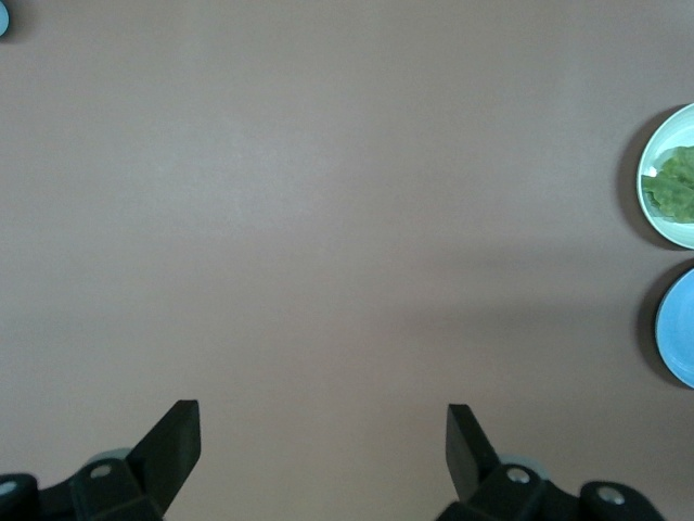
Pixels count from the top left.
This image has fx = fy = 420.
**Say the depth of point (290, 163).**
Looks like 591 mm.

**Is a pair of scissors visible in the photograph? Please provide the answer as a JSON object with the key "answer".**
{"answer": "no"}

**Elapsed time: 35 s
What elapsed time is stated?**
The stated elapsed time is 35 seconds.

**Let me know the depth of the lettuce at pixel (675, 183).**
It's roughly 562 mm from the lens.

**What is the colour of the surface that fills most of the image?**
Greyish beige

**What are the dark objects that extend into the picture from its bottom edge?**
Gripper fingers

